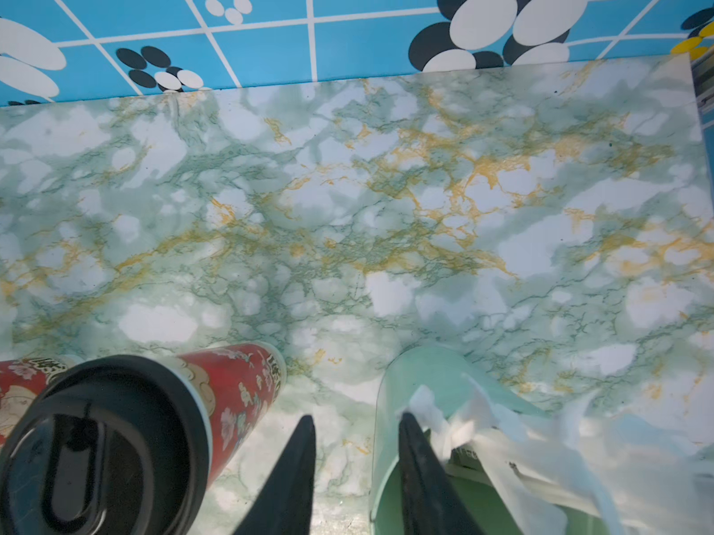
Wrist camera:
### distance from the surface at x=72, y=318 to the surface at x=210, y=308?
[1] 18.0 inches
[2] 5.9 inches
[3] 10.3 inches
2

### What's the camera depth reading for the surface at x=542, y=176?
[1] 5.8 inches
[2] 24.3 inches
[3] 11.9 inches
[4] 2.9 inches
3

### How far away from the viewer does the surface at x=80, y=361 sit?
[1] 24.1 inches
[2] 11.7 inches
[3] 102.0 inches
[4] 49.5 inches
2

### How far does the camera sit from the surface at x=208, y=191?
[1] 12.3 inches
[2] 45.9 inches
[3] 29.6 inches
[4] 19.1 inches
1

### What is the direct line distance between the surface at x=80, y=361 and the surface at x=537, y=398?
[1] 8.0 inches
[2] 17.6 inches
2

